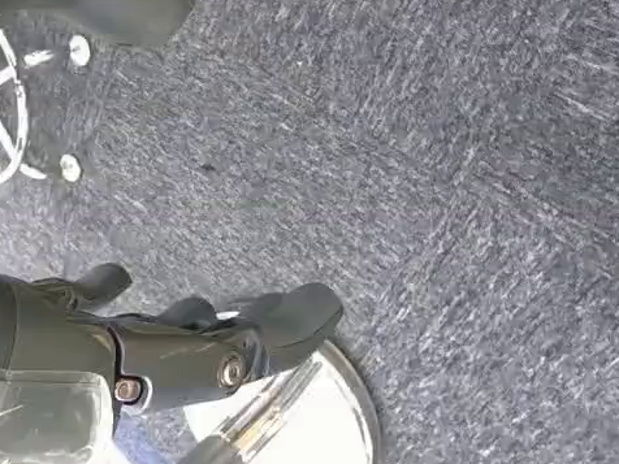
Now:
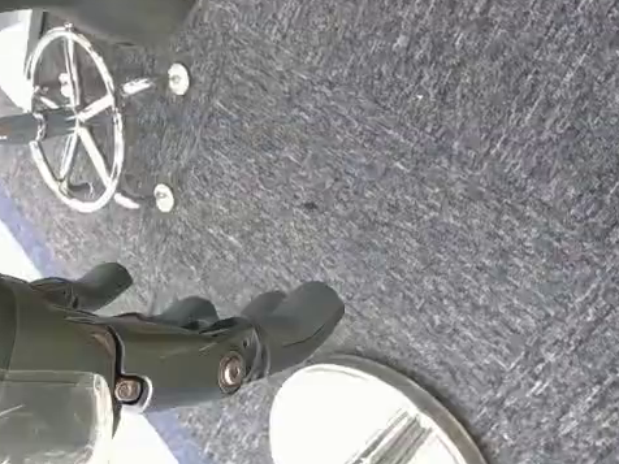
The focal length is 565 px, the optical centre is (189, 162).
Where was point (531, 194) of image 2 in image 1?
[392, 146]
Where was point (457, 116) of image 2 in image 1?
[331, 80]
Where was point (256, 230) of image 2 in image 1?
[159, 194]
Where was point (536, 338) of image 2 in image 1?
[400, 271]
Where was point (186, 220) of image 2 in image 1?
[93, 188]
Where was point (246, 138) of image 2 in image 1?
[146, 106]
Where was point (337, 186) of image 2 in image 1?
[231, 148]
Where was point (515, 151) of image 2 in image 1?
[379, 109]
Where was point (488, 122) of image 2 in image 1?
[357, 85]
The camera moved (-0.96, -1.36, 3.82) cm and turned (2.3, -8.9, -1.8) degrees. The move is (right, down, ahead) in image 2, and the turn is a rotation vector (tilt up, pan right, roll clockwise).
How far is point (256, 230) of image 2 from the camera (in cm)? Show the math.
Same point in image 1: (159, 194)
Lens distortion: small
Corrected for the turn = (159, 194) rotated by (-2.3, 8.9, 1.8) degrees = (246, 217)
Shift in y = 217 − 230 = -13 px
Pixels from centre = 217 − 162 = 55 px
Depth = (focal length × move down − pixels from centre × move ahead) ÷ shift = (565 × (-1.36) − 55 × 3.82) ÷ (-13) = (-768.4 − 210.1) ÷ (-13) = -978.5 ÷ (-13) = 75.3 cm
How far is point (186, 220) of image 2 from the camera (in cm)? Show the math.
Same point in image 1: (93, 188)
Lens distortion: small
Corrected for the turn = (93, 188) rotated by (-2.3, 8.9, 1.8) degrees = (180, 209)
Shift in y = 209 − 220 = -11 px
Pixels from centre = 209 − 162 = 47 px
Depth = (focal length × move down − pixels from centre × move ahead) ÷ shift = (565 × (-1.36) − 47 × 3.82) ÷ (-11) = (-768.4 − 179.54) ÷ (-11) = -947.94 ÷ (-11) = 86.2 cm
